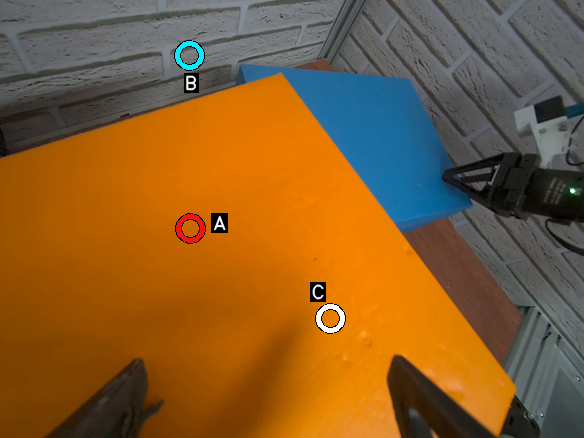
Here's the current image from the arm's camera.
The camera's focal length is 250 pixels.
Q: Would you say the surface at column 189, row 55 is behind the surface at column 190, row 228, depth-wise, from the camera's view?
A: Yes.
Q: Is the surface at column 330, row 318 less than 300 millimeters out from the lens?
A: Yes.
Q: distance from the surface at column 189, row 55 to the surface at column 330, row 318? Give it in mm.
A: 450 millimeters.
